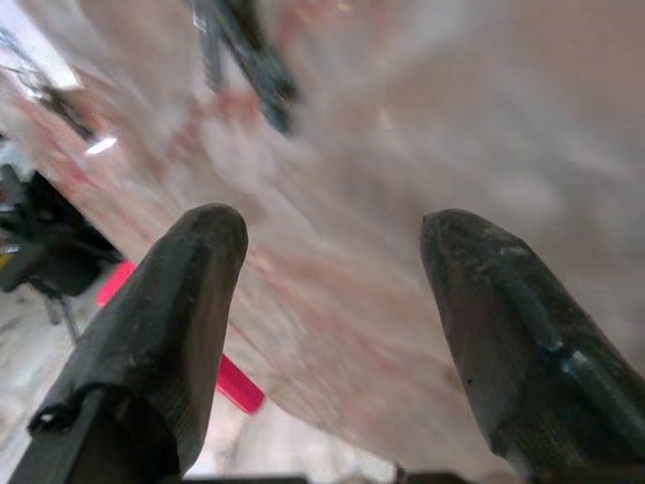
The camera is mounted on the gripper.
Q: Which object has the greater depth, the surface at (x=181, y=237) or the marble board at (x=402, y=182)?
A: The marble board at (x=402, y=182) is deeper.
Q: Which object has the greater depth, the hanging keys at (x=242, y=50) or the surface at (x=552, y=196)?
A: The hanging keys at (x=242, y=50) is deeper.
Q: Which object has the greater depth, the surface at (x=245, y=351) or the surface at (x=600, y=334)?
A: The surface at (x=245, y=351) is deeper.
Q: Which object has the greater depth, the surface at (x=150, y=22) or the surface at (x=422, y=64)?
A: The surface at (x=150, y=22) is deeper.
